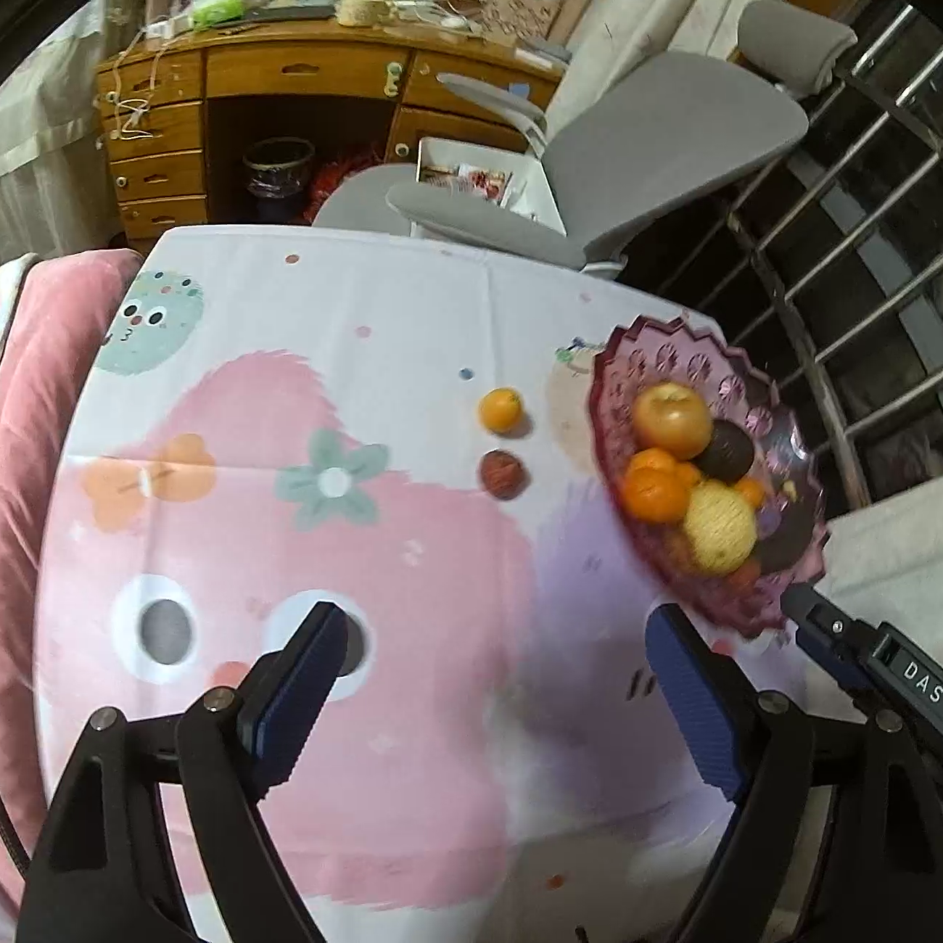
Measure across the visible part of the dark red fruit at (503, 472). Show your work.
Physical span ≈ 3.2 cm
Endpoints: (485, 491), (519, 457)
Span in the image = √((519 - 485)² + (491 - 457)²) = 48 px
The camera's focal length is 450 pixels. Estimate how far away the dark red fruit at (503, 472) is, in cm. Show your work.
Depth = focal length · physical span / span in the image = 450 · 3.2 / 48 = 30.0 cm
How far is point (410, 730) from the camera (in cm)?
24.3
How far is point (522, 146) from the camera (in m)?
0.829
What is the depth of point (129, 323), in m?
0.264
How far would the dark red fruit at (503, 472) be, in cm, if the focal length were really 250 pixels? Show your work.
Depth = focal length · physical span / span in the image = 250 · 3.2 / 48 = 16.7 cm
